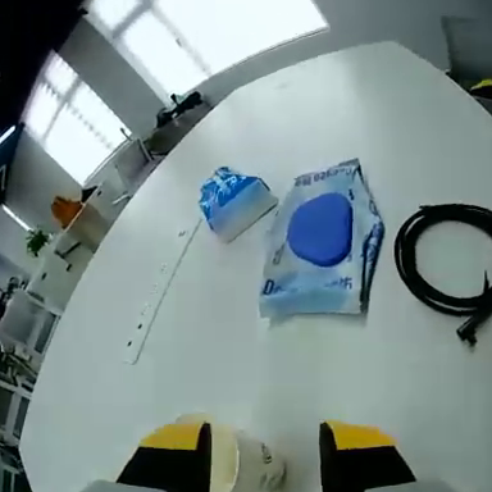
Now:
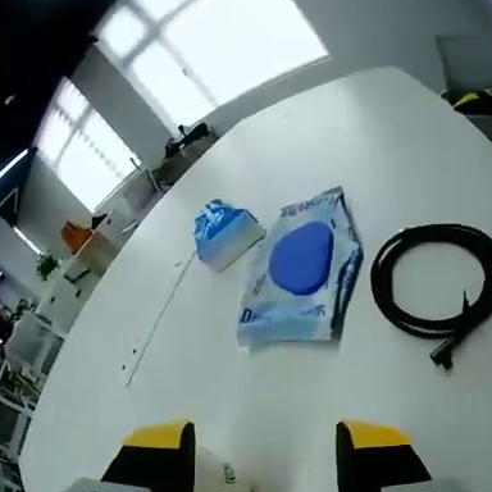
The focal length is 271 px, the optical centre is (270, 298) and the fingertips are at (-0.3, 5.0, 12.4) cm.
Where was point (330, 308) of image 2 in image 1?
[358, 281]
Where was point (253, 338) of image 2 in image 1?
[276, 310]
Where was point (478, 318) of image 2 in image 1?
out of view
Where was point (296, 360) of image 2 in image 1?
[322, 333]
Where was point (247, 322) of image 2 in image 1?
[270, 293]
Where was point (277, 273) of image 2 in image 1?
[296, 243]
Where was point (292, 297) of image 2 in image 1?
[314, 269]
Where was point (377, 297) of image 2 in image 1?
[402, 272]
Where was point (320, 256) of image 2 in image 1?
[341, 228]
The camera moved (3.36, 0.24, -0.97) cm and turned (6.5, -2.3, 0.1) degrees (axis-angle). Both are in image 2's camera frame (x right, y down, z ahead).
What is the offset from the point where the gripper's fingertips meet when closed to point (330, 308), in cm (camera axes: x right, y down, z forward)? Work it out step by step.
Same point in image 1: (358, 281)
Lens distortion: small
With the camera's turn undone = (358, 281) rotated by (-6.5, 2.3, -0.1) degrees = (370, 312)
Parallax in x = 370 - 330 = 40 px
Pixels from centre = 370 - 270 = 100 px
Depth = (focal length * move right - pixels from centre * move ahead) / parallax = (271 * 3.36 - 100 * (-0.97)) / 40 = (910.56 - (-97)) / 40 = 1007.56 / 40 = 25.2 cm
Right of the camera = (x - centre x) * depth / focal length = (330 - 270) * 25.2 / 271 = 5.6 cm
Down from the camera = (y - centre y) * depth / focal length = (308 - 298) * 25.2 / 271 = 0.9 cm
From the fingertips = (right, down, depth) - fingertips = (5.6, 0.9, 25.2) - (-0.3, 5.0, 12.4) = (5.9, -4.1, 12.8) cm
If I closed now, would that point be between the fingertips? no
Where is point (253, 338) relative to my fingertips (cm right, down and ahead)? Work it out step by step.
Same point in image 1: (276, 310)
Lens distortion: small
With the camera's turn undone = (276, 310) rotated by (-6.5, 2.3, -0.1) degrees = (287, 341)
Parallax in x = 287 - 253 = 34 px
Pixels from centre = 287 - 270 = 17 px
Depth = (focal length * move right - pixels from centre * move ahead) / parallax = (271 * 3.36 - 17 * (-0.97)) / 34 = (910.56 - (-16.49)) / 34 = 927.05 / 34 = 27.3 cm
Right of the camera = (x - centre x) * depth / focal length = (253 - 270) * 27.3 / 271 = -1.7 cm
Down from the camera = (y - centre y) * depth / focal length = (338 - 298) * 27.3 / 271 = 4.0 cm
From the fingertips = (right, down, depth) - fingertips = (-1.7, 4.0, 27.3) - (-0.3, 5.0, 12.4) = (-1.4, -1.0, 14.9) cm
If I closed now, would that point be between the fingertips? no
